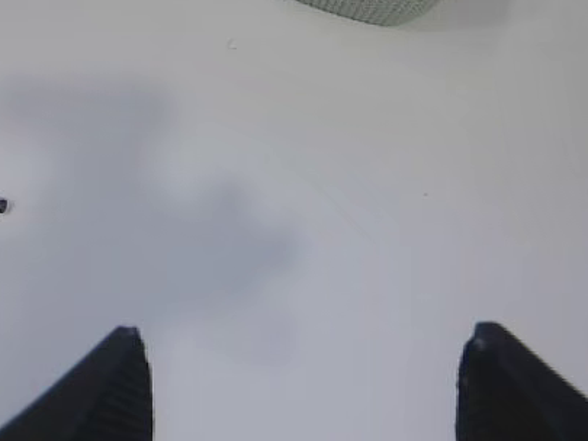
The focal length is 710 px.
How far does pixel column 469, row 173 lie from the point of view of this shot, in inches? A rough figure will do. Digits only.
18

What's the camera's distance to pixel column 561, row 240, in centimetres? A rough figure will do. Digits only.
45

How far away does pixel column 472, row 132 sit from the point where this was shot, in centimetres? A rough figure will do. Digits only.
47

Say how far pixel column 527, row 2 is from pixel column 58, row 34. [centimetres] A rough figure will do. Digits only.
32

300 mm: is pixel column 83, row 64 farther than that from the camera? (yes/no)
yes

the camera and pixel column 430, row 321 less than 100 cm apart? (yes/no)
yes

